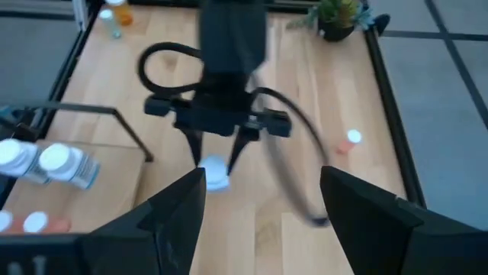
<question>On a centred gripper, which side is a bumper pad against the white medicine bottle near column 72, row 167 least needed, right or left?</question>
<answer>Right</answer>
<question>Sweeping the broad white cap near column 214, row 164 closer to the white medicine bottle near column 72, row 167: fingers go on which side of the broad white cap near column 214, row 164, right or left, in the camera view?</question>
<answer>Right</answer>
